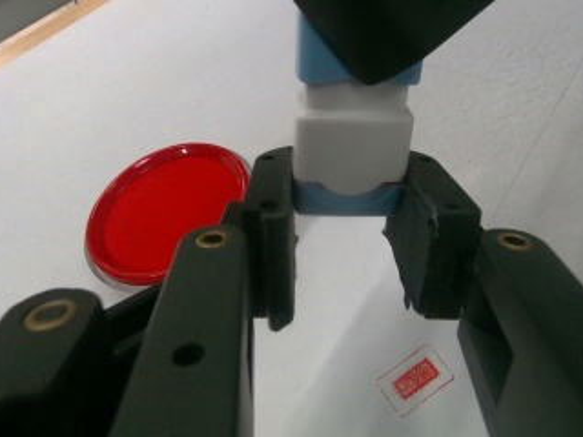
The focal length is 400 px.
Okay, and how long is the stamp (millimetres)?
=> 22 mm.
